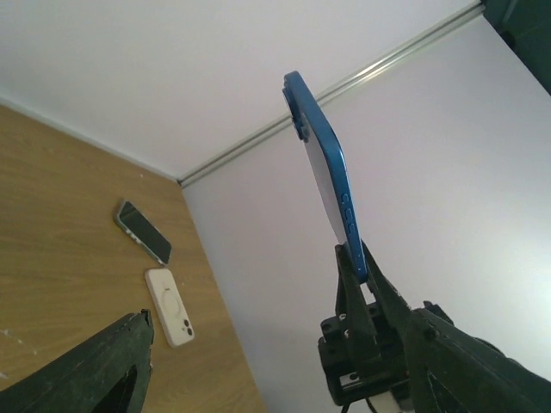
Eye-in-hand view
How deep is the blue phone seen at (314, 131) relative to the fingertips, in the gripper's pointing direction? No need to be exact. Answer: 0.07m
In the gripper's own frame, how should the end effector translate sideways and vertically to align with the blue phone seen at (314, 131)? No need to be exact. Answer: 0.02m to the right, 0.04m up
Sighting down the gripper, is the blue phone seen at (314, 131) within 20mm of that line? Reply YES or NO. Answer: NO
